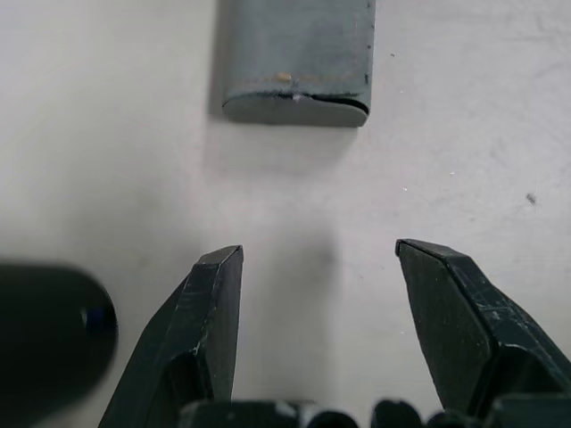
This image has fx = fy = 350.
Measure how far the surface at x=267, y=249 and the surface at x=309, y=290 are from each other. [centimeters]
Answer: That's roughly 2.3 cm.
How far back from the lens is the surface at x=329, y=116 in centimeters?
Answer: 13.4 cm from the camera.
how far is it the surface at x=393, y=169 to the surface at x=535, y=129
[centimeters]
Answer: It's about 5.8 cm.
I'd like the distance from the camera to the surface at x=267, y=249. [centimeters]
Answer: The camera is 13.8 cm from the surface at x=267, y=249.
how far away is the surface at x=393, y=169 from the camera in this shot
[centimeters]
Answer: I'd estimate 13.8 cm.
